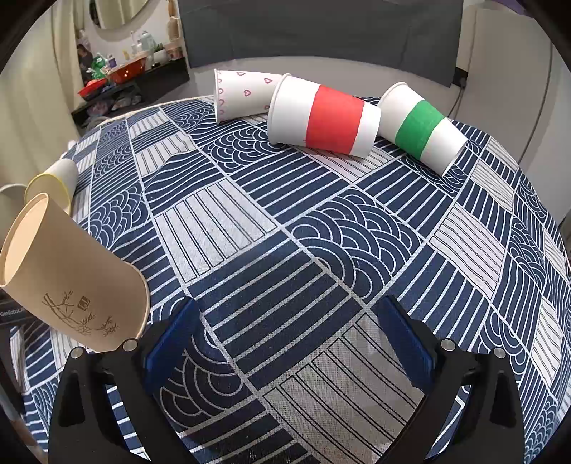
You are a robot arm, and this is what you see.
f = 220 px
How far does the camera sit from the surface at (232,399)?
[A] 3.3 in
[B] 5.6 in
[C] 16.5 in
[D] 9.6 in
[A]
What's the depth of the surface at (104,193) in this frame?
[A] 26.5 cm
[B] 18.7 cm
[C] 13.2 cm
[B]
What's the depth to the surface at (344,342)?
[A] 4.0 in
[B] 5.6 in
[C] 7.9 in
[A]
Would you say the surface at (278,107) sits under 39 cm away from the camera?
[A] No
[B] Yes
[B]
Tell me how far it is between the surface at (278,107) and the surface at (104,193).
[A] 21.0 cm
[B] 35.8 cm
[A]
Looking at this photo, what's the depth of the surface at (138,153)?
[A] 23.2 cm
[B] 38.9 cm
[A]
